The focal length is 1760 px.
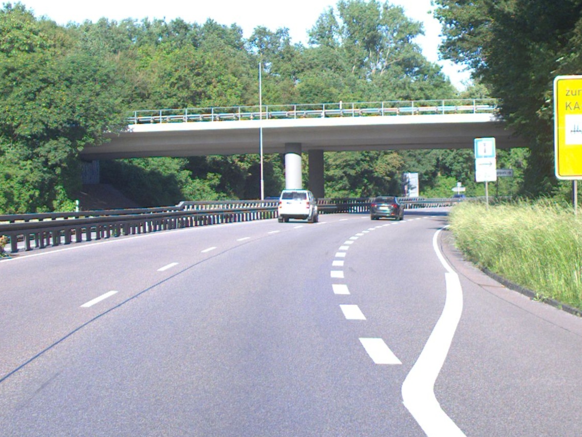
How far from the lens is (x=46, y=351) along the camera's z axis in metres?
15.1

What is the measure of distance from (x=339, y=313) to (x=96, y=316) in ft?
10.2

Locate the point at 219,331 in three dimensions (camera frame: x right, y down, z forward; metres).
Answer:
(-0.72, 1.13, 17.59)

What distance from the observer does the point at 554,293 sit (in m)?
25.7

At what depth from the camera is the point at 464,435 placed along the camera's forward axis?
35.4 feet

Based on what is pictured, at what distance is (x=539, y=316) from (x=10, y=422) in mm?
10948

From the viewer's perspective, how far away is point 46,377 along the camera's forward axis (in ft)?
43.6

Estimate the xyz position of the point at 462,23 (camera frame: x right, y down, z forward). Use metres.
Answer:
(7.76, -8.78, 79.84)

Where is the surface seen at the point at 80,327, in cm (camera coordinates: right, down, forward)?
(-213, 110, 1775)

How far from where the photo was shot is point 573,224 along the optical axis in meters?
28.5

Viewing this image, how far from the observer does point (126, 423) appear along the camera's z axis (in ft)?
35.8

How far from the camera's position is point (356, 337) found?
17701 mm

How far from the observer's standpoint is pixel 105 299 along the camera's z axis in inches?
867

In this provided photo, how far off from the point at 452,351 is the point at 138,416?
548 cm

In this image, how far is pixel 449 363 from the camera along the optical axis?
15231 millimetres
